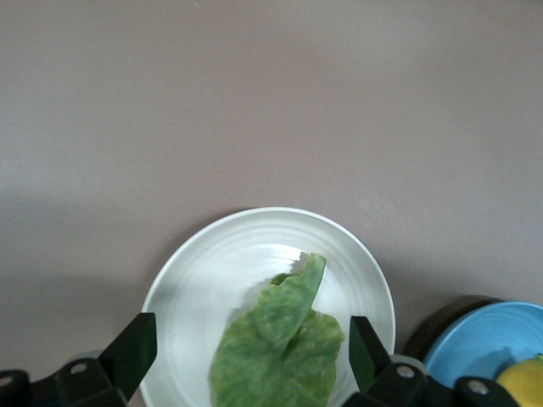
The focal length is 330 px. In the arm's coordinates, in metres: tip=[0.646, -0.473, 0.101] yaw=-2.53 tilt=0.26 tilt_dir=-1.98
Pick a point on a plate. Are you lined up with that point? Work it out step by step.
Plate: at (215, 275)
Going straight down, the gripper lands at: (233, 291)
Offset right in the picture ≈ -0.013 m
Offset up in the picture ≈ 0.014 m
Picture right, in the arm's axes = (cos(yaw), sin(yaw)) = (cos(-2.53), sin(-2.53)) = (-0.819, -0.574)
Picture up, in the arm's axes = (-sin(yaw), cos(yaw)) = (0.574, -0.819)
Move = offset right · picture right + offset up · picture up = -0.013 · (-0.819, -0.574) + 0.014 · (0.574, -0.819) = (0.019, -0.004) m
Target = tip + move = (0.646, -0.473) + (0.019, -0.004) = (0.665, -0.477) m
Distance to move = √(0.019² + (-0.004)²) = 0.019 m
Lined up (within 0.02 m)? 0.019 < 0.02, so yes
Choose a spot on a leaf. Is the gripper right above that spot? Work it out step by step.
Leaf: at (276, 355)
Going straight down, the gripper lands at: (233, 291)
Offset right in the picture ≈ 0.032 m
Offset up in the picture ≈ -0.049 m
Picture right, in the arm's axes = (cos(yaw), sin(yaw)) = (cos(-2.53), sin(-2.53)) = (-0.819, -0.574)
Picture up, in the arm's axes = (-sin(yaw), cos(yaw)) = (0.574, -0.819)
Move = offset right · picture right + offset up · picture up = 0.032 · (-0.819, -0.574) + (-0.049) · (0.574, -0.819) = (-0.054, 0.022) m
Target = tip + move = (0.646, -0.473) + (-0.054, 0.022) = (0.592, -0.451) m
Distance to move = √((-0.054)² + 0.022²) = 0.058 m
Lined up (within 0.02 m)? 0.058 ≥ 0.02, so no
